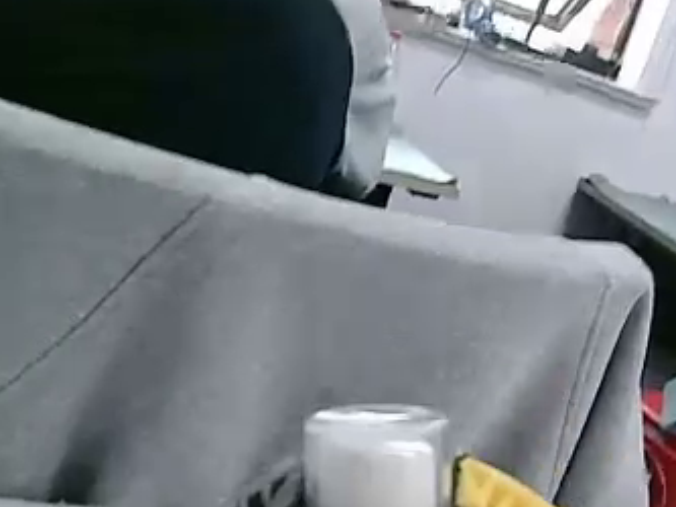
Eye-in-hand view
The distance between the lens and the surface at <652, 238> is one hundred ninety-eight centimetres.
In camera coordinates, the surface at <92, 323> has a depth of forty-four centimetres.
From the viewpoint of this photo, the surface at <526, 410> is fifty-one centimetres away.
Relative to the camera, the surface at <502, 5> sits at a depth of two hundred twenty centimetres.
